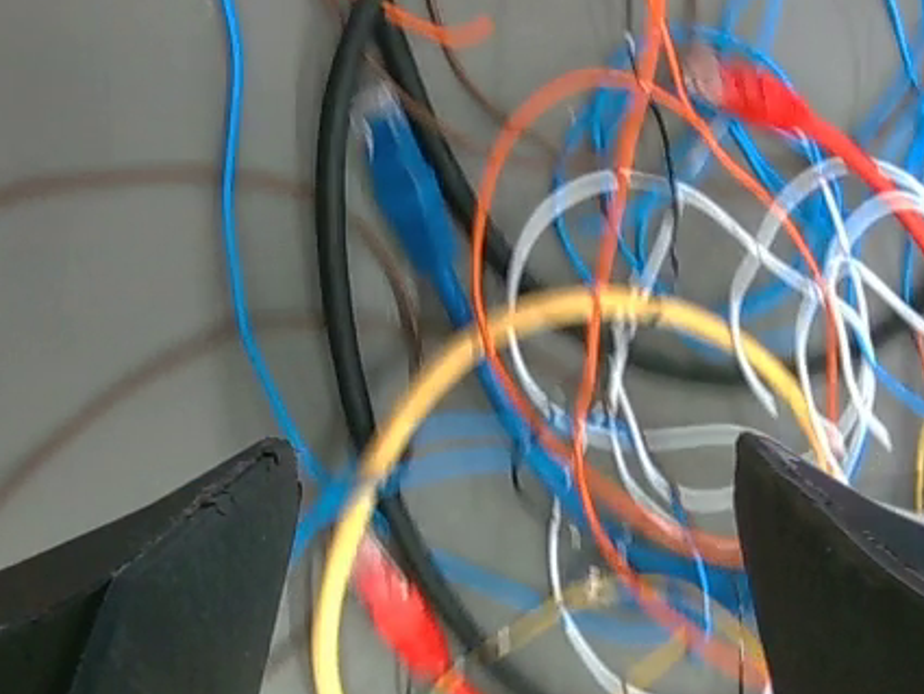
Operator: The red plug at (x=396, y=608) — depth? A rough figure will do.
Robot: approximately 0.22 m
